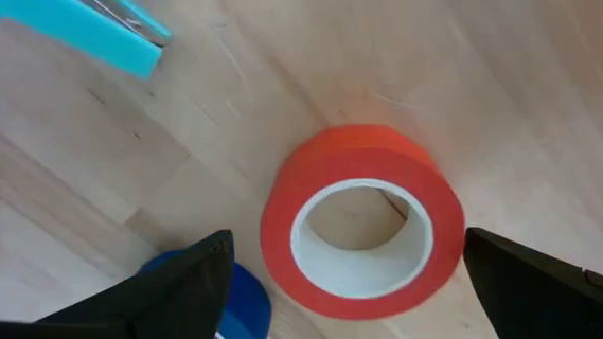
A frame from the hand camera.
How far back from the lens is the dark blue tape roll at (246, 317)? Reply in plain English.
About 124 mm from the camera.
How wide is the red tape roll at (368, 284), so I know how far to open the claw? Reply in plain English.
Looks like 61 mm.
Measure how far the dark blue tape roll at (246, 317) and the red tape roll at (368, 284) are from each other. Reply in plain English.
Around 46 mm.
